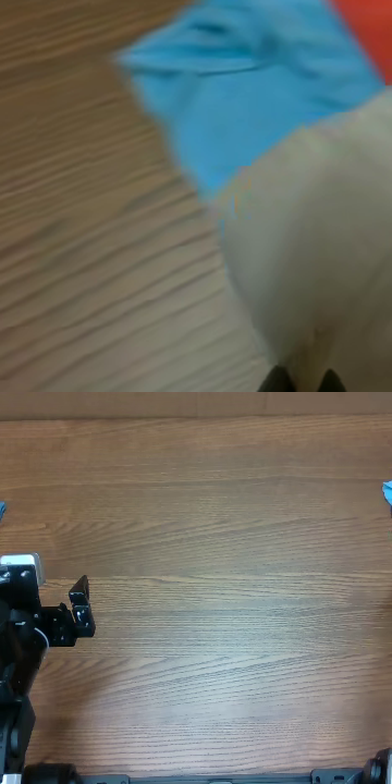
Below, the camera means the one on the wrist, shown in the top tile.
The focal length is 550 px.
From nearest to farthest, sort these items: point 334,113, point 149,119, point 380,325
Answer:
point 380,325 → point 334,113 → point 149,119

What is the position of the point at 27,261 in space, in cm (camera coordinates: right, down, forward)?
(-8.2, 3.3, 29.2)

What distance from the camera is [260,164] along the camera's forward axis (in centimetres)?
27.6

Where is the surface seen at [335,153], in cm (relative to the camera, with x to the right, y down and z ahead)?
(7.2, -2.2, 27.0)

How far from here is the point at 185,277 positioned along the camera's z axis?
0.28 meters

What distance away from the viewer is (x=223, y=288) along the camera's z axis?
0.897 feet

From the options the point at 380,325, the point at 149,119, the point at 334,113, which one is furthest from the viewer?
the point at 149,119

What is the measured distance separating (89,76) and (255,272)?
0.14 m

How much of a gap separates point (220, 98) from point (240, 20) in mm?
42

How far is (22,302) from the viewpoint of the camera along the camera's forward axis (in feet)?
0.94

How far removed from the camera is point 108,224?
0.29m

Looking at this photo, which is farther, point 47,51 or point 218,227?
point 47,51

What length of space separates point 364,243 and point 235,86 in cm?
10.5

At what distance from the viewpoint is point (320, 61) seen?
27.6 centimetres

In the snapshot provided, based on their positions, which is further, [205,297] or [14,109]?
[14,109]

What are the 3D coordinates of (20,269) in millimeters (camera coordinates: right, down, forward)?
(-85, 36, 292)

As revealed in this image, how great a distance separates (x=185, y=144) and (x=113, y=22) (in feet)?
0.28

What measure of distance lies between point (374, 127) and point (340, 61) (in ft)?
0.13

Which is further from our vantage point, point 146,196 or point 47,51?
point 47,51

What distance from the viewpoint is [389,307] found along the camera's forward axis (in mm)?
253

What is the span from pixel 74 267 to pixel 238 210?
0.09 meters

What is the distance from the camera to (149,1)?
31.4 centimetres

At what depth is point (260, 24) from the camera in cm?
28.3
